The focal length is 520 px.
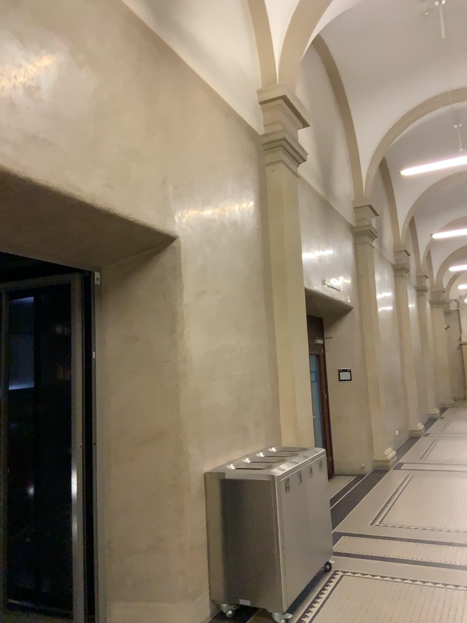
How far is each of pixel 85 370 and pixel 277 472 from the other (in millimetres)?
1576

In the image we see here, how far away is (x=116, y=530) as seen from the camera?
3.62 metres

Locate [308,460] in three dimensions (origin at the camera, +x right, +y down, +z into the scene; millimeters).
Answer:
(639, 1296, 4316)

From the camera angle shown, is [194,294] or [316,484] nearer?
[194,294]

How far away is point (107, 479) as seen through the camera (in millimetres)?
3674

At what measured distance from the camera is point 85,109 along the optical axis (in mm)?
3027

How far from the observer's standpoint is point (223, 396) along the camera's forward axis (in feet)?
14.0

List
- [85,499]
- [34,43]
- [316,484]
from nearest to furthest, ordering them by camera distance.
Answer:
1. [34,43]
2. [85,499]
3. [316,484]

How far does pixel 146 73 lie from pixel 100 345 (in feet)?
6.50

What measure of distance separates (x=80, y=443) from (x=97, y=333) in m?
0.79

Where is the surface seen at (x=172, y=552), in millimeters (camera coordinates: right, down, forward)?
(-408, 1689, 3525)

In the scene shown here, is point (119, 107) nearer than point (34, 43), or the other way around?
point (34, 43)

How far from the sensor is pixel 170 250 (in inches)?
148

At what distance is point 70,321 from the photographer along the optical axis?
3.90 meters

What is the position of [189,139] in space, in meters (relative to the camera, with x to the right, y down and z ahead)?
(-0.34, -1.34, 4.16)

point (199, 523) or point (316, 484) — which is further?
point (316, 484)

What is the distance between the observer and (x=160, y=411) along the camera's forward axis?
12.0 feet

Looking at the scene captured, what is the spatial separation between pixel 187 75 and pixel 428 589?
4461mm

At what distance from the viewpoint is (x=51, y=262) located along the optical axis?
356 cm

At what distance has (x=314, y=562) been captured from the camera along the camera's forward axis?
4.29m

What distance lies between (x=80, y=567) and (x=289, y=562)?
4.78 ft

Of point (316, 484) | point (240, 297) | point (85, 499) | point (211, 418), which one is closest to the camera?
point (85, 499)

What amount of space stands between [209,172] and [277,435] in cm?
253
